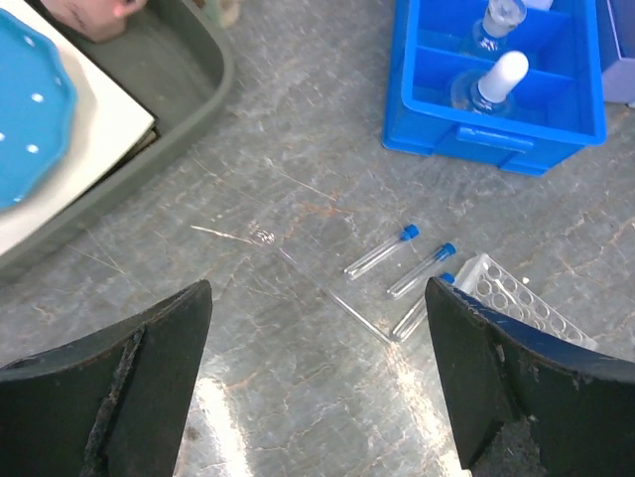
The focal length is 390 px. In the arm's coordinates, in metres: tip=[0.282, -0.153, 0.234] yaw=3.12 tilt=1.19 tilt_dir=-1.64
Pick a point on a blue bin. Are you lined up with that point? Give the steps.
Blue bin: pixel (559, 119)
Going straight down, the gripper lands at: (295, 332)
Offset right in the image ≈ 0.275 m
Offset up in the image ≈ 0.218 m
Image right, in the arm's axes = (cos(yaw), sin(yaw)) = (cos(3.12), sin(3.12)) = (-1.000, 0.022)
Image up, in the arm's axes = (-sin(yaw), cos(yaw)) = (-0.022, -1.000)
Move = offset right × image right + offset up × image up = 0.275 × (-1.000, 0.022) + 0.218 × (-0.022, -1.000) = (-0.280, -0.212) m
Goal = tip + move = (0.282, -0.153) + (-0.280, -0.212) = (0.002, -0.365) m
Distance to move = √((-0.280)² + (-0.212)²) = 0.351 m
Lined up (within 0.02 m)? 0.351 ≥ 0.02, so no
